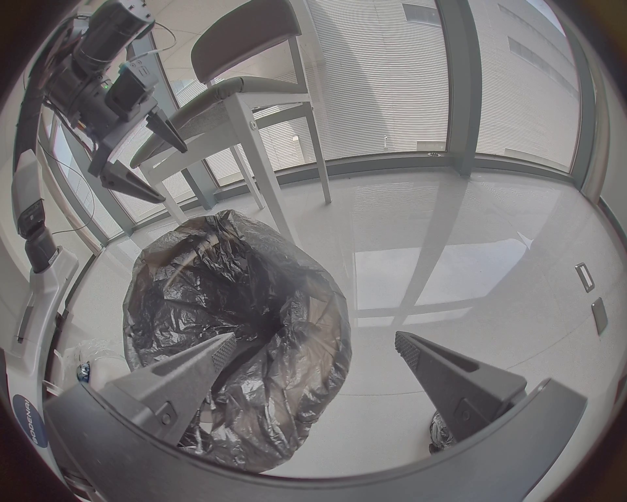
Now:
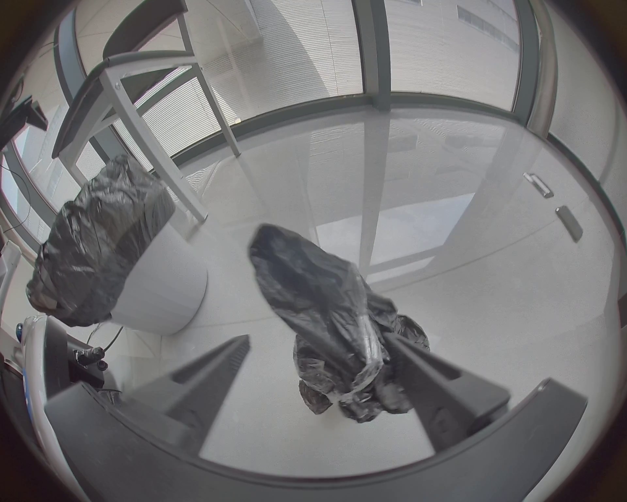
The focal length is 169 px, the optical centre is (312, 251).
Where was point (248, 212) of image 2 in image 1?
[360, 285]
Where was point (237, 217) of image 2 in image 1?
[348, 288]
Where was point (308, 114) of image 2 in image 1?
[395, 167]
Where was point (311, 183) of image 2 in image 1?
[417, 267]
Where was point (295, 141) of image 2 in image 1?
[390, 203]
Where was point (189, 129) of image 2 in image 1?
[273, 156]
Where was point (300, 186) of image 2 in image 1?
[408, 268]
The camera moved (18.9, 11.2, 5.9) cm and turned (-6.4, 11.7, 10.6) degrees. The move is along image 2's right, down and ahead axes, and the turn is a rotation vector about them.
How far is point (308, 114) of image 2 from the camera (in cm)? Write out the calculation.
In image 1: (395, 167)
Lens distortion: too large to triangulate
Depth by eye: about 69.3 cm
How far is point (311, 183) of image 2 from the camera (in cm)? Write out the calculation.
In image 1: (417, 267)
Lens distortion: too large to triangulate
Depth by eye: about 38.2 cm
